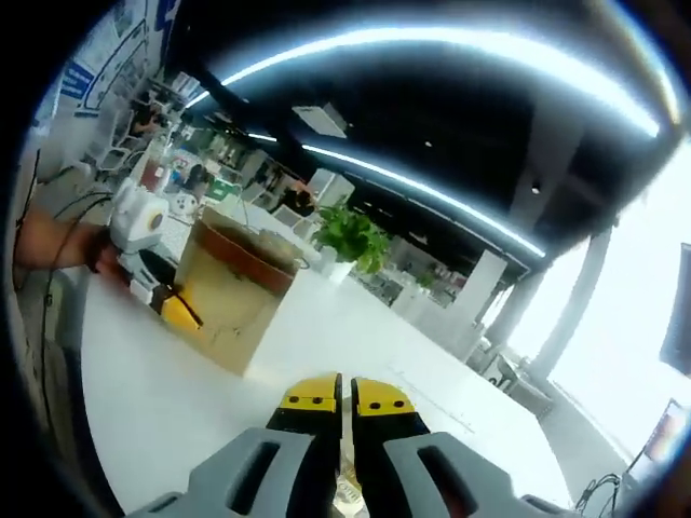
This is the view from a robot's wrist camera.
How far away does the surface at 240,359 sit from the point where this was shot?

0.231 meters

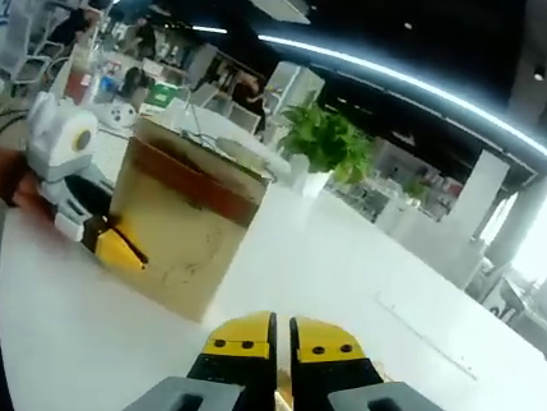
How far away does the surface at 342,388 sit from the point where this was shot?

0.063 meters

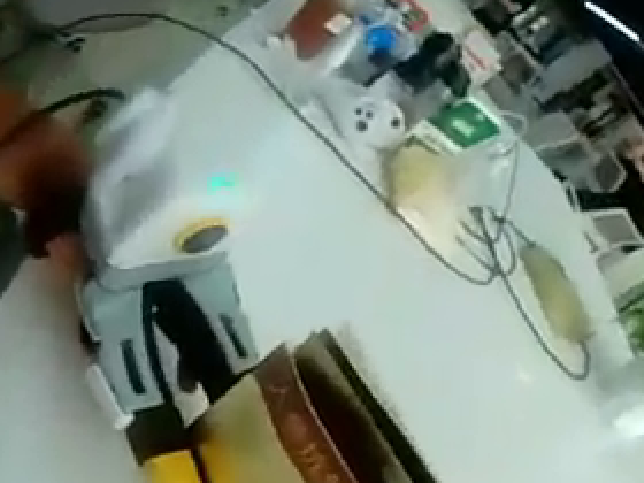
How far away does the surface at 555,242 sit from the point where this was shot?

1.076 meters

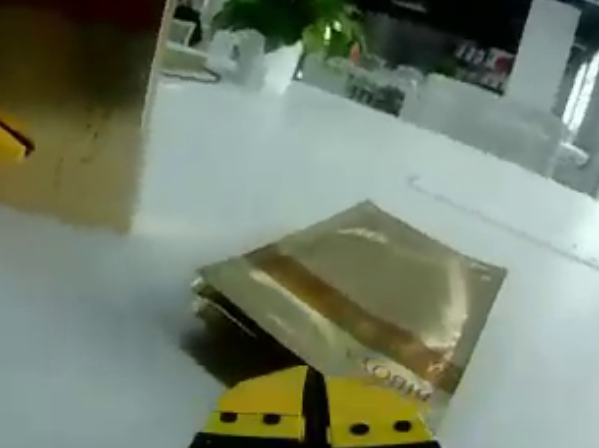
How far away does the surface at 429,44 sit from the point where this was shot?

5.379 meters

